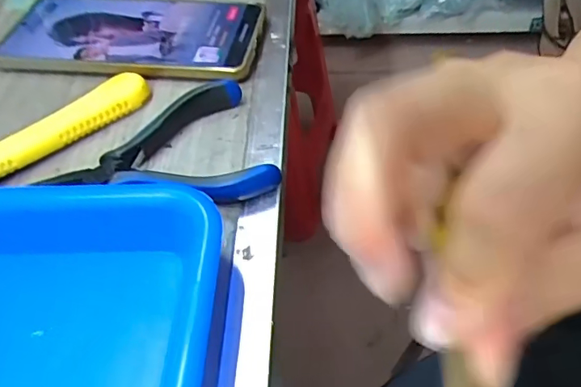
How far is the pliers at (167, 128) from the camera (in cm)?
24.6
